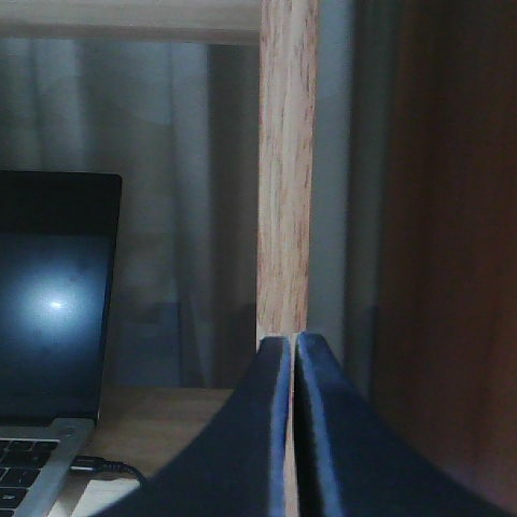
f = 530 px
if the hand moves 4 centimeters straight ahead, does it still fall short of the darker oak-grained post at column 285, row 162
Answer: yes
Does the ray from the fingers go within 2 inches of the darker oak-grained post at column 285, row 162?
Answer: yes
